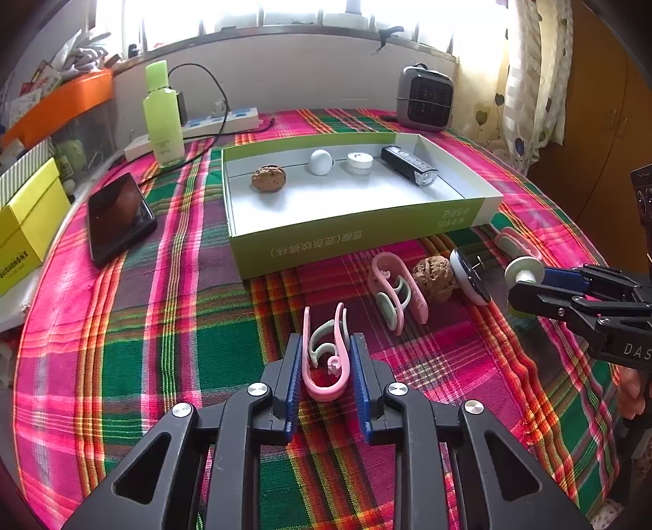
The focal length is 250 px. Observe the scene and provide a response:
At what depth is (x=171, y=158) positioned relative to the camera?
268 mm

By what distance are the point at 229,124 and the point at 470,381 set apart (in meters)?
0.453

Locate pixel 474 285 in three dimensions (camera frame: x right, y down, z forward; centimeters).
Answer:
(8.7, 0.5, 12.8)

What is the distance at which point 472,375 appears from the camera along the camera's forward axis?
4.64 inches

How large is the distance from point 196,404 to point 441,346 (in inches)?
5.42

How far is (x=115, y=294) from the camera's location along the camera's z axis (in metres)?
0.139

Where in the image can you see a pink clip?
(326, 367)

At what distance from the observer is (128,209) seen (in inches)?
7.44

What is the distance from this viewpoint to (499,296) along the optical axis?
0.156m

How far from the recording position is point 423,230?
181 millimetres

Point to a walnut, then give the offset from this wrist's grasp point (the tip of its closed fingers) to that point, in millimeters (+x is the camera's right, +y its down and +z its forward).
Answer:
(433, 277), offset (62, -34, 3)

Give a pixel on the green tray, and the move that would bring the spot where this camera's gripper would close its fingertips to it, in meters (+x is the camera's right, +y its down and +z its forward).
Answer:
[358, 241], offset (0.022, -0.058, 0.032)

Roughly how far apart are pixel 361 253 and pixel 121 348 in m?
0.176

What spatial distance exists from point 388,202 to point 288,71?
0.494 metres

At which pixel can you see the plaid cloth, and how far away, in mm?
[163, 347], 121 mm

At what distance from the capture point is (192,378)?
0.365 feet

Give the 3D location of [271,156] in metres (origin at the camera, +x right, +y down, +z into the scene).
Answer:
(-0.056, -0.125, 0.234)

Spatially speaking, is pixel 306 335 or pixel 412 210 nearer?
pixel 306 335

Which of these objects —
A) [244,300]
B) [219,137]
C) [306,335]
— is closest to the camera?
[306,335]

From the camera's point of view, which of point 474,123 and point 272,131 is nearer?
point 272,131

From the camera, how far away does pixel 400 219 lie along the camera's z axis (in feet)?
0.530
